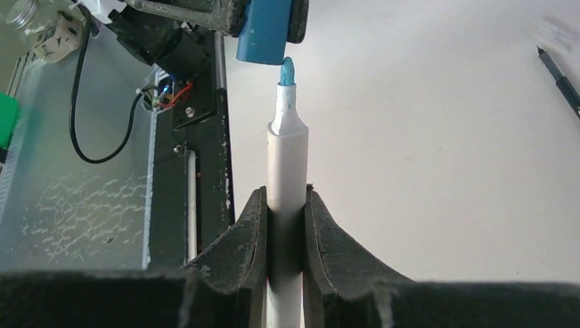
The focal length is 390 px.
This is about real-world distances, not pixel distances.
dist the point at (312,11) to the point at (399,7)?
122 mm.

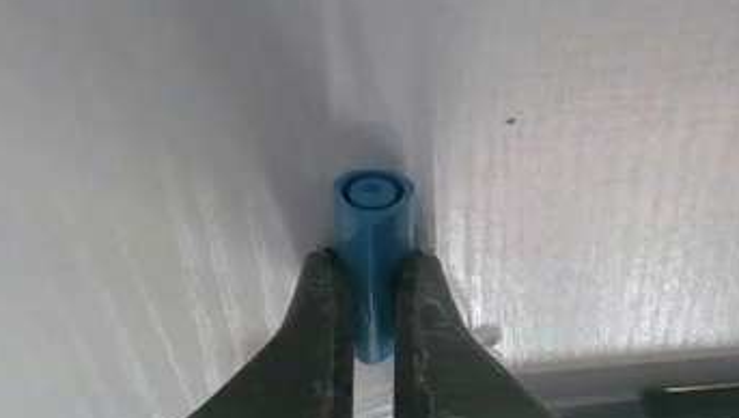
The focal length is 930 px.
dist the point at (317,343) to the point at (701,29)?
67 mm.

